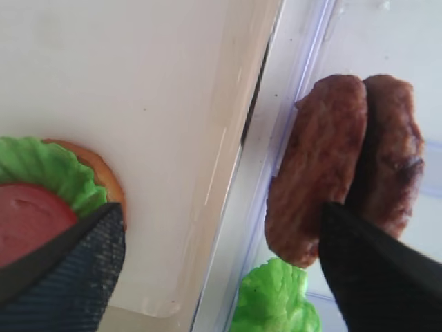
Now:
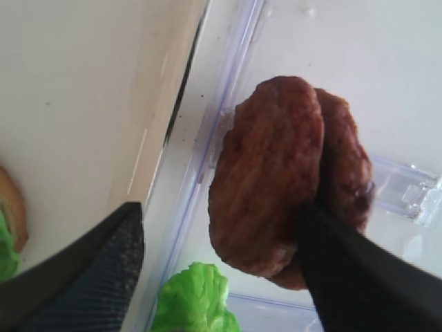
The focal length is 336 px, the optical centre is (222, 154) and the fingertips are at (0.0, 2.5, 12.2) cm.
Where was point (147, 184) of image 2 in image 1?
[224, 187]
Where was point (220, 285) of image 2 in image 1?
[299, 278]
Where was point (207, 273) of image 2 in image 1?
[285, 268]
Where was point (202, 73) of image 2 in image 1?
[276, 74]
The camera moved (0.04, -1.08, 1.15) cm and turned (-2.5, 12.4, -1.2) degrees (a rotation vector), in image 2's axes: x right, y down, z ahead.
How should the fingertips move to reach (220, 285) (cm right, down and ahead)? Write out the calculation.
Match in image 1: (299, 278)
Lens distortion: small
Corrected for the turn = (299, 278) rotated by (2.5, -12.4, 1.2) degrees = (222, 260)
Shift in y = 260 − 285 = -25 px
Pixels from centre = 260 − 154 = 106 px
Depth = (focal length × move down − pixels from centre × move ahead) ÷ shift = (336 × (-1.08) − 106 × 1.15) ÷ (-25) = (-362.88 − 121.9) ÷ (-25) = -484.78 ÷ (-25) = 19.4 cm
Right of the camera = (x − centre x) × depth ÷ focal length = (220 − 222) × 19.4 ÷ 336 = -0.1 cm
Down from the camera = (y − centre y) × depth ÷ focal length = (285 − 154) × 19.4 ÷ 336 = 7.6 cm
Offset = (right, down, depth) − fingertips = (-0.1, 7.6, 19.4) − (0.0, 2.5, 12.2) = (-0.1, 5.1, 7.2) cm
Between the fingers? no
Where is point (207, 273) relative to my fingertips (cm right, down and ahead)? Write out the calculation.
Match in image 1: (285, 268)
Lens distortion: small
Corrected for the turn = (285, 268) rotated by (2.5, -12.4, 1.2) degrees = (209, 251)
Shift in y = 251 − 273 = -22 px
Pixels from centre = 251 − 154 = 97 px
Depth = (focal length × move down − pixels from centre × move ahead) ÷ shift = (336 × (-1.08) − 97 × 1.15) ÷ (-22) = (-362.88 − 111.55) ÷ (-22) = -474.43 ÷ (-22) = 21.6 cm
Right of the camera = (x − centre x) × depth ÷ focal length = (207 − 222) × 21.6 ÷ 336 = -1.0 cm
Down from the camera = (y − centre y) × depth ÷ focal length = (273 − 154) × 21.6 ÷ 336 = 7.7 cm
Offset = (right, down, depth) − fingertips = (-1.0, 7.7, 21.6) − (0.0, 2.5, 12.2) = (-1.0, 5.2, 9.4) cm
Between the fingers? no
